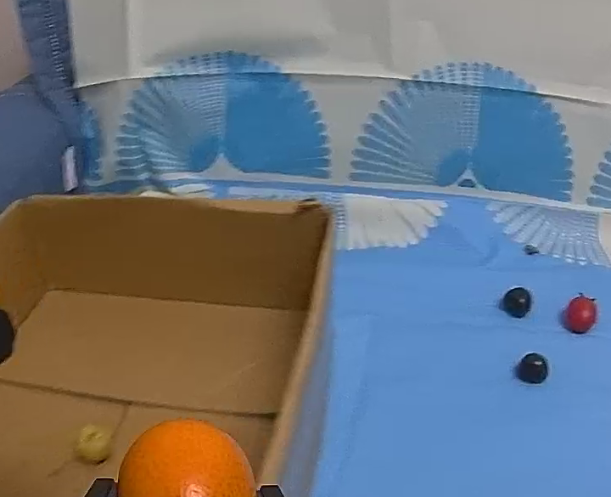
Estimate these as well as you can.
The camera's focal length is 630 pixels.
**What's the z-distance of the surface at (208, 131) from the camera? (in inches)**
~29.8 inches

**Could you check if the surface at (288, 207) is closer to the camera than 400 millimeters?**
No

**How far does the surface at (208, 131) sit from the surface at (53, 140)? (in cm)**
~18.7 centimeters

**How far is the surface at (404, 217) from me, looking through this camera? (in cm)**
~68.8 centimeters

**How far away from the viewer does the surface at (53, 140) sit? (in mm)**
~721 millimeters

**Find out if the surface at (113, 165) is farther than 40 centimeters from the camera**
Yes

